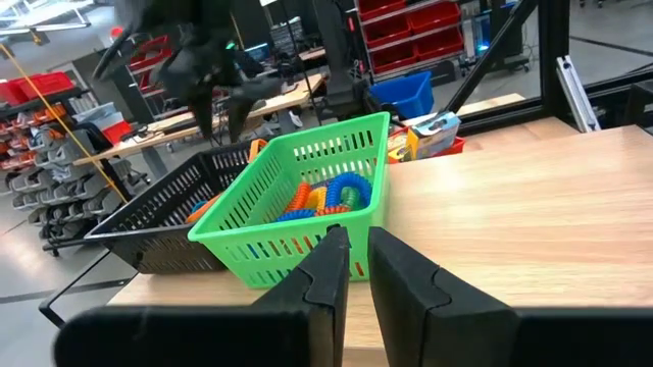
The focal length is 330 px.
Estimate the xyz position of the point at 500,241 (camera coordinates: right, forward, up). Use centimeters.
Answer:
(10.3, 19.8, -3.3)

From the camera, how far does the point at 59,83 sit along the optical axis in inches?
93.56

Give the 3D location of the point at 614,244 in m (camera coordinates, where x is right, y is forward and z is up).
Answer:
(0.148, 0.169, -0.030)

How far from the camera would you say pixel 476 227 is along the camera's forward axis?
0.214 m

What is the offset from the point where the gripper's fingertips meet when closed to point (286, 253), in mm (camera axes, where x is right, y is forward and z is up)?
(-35, 85, -20)

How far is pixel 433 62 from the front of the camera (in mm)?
3807

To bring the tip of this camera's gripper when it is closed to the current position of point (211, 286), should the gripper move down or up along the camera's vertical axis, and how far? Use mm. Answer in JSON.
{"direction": "down", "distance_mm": 58}

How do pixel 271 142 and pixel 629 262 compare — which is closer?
pixel 629 262

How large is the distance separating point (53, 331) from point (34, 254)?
1.628m

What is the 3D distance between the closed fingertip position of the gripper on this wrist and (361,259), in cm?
8.0

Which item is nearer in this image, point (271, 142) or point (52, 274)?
point (271, 142)

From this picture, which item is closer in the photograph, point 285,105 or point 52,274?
point 285,105

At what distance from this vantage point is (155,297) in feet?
0.859

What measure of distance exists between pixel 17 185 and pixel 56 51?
2899mm

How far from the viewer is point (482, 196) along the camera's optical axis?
0.791 feet

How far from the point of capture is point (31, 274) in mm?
2707

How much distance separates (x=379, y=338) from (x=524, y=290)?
78 millimetres

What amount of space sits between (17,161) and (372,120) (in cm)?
332.4

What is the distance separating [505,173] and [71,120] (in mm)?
2835

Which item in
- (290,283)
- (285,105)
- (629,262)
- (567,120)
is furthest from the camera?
(285,105)

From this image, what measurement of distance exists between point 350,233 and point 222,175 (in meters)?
0.246

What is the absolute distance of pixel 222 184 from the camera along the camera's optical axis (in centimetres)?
38.2

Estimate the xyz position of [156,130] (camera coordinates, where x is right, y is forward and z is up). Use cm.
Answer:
(-124.0, 236.0, 39.9)

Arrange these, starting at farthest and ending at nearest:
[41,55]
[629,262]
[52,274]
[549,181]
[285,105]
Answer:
[41,55] > [52,274] > [285,105] > [549,181] > [629,262]

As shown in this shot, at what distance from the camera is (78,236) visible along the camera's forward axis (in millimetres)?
2777

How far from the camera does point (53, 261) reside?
280.4 cm

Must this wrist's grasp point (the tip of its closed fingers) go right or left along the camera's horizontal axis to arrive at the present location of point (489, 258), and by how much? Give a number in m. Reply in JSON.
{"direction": "right", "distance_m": 0.082}
